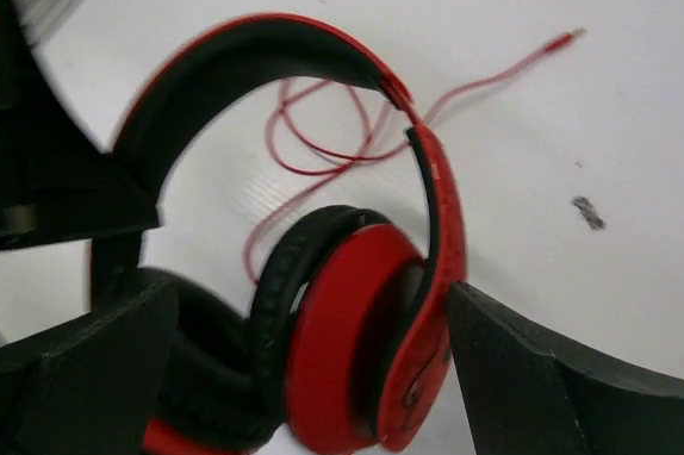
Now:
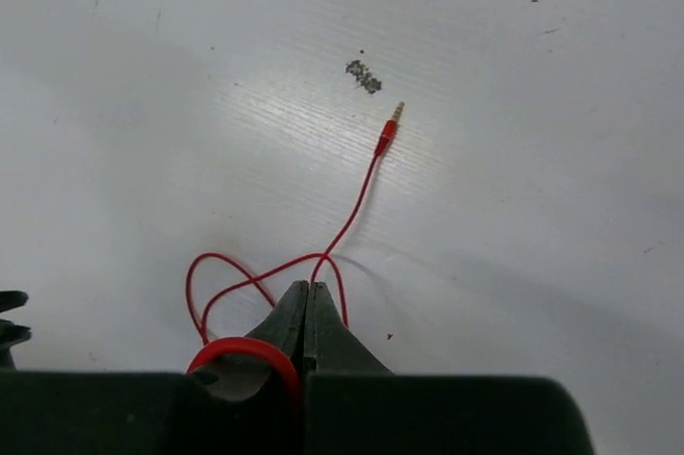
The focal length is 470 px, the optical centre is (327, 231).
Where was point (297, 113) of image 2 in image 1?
[515, 225]
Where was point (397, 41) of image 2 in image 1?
[627, 193]
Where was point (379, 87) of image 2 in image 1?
[602, 226]
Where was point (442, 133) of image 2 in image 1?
[658, 283]
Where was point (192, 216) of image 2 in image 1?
hidden
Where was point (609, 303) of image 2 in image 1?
out of view
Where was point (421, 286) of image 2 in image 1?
hidden
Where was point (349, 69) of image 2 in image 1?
[576, 203]
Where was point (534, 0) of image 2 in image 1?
out of view
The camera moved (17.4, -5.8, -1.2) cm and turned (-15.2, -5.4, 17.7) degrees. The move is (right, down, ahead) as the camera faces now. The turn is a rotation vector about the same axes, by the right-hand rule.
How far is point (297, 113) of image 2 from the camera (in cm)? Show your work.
Match in image 1: (515, 225)
Lens distortion: small
With the camera's turn undone = (515, 225) rotated by (15.2, 5.4, -17.7) degrees = (549, 24)
Disparity in x = 549 - 297 = 252 px
Pixels from centre = 549 - 327 = 222 px
Depth = (focal length * move right - pixels from centre * move ahead) / disparity = (470 * 17.4 - 222 * (-1.2)) / 252 = (8178 - (-266.4)) / 252 = 8444.4 / 252 = 33.5 cm
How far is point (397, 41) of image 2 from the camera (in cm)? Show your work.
Match in image 1: (627, 193)
Lens distortion: small
With the camera's turn undone = (627, 193) rotated by (15.2, 5.4, -17.7) degrees = (673, -60)
Disparity in x = 673 - 397 = 276 px
Pixels from centre = 673 - 327 = 346 px
Depth = (focal length * move right - pixels from centre * move ahead) / disparity = (470 * 17.4 - 346 * (-1.2)) / 276 = (8178 - (-415.2)) / 276 = 8593.2 / 276 = 31.1 cm
